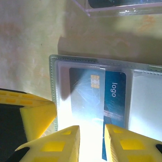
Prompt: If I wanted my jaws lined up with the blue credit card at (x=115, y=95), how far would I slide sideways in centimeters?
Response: 1.8 cm to the right

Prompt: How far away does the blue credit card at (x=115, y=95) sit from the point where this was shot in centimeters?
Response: 10.8 cm

